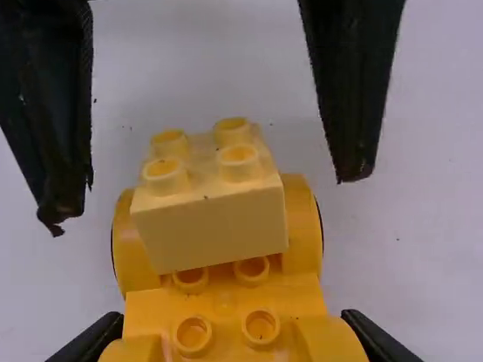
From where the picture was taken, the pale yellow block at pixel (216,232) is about 8.0 centimeters away.
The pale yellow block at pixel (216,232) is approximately 3.4 centimeters in width.
